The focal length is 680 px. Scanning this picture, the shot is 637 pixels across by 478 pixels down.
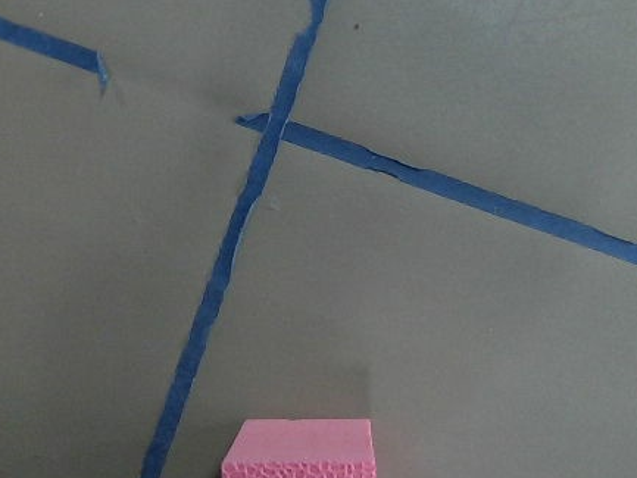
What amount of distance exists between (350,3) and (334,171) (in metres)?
0.08

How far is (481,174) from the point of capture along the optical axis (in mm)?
321

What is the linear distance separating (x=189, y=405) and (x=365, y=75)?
0.18 meters

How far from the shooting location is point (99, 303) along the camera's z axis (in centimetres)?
33.1

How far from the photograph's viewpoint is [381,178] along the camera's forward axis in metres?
0.32

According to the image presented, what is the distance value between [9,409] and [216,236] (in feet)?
0.43

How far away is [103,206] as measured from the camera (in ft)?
1.09

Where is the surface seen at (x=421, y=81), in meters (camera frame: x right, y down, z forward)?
(0.049, -0.075, 0.323)

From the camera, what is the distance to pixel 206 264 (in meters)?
0.33

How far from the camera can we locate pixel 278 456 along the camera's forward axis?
0.885ft

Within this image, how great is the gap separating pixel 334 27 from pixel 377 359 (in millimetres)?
160

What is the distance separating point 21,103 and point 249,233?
125 mm

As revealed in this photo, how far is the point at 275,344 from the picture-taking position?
12.85 inches

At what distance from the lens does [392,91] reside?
324mm

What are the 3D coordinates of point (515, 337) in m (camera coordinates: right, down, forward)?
(0.094, 0.047, 0.320)

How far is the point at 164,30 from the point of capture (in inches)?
12.96

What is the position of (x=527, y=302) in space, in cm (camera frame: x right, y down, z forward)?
(10.0, 3.0, 32.0)

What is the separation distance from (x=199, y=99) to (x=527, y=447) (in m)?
0.23
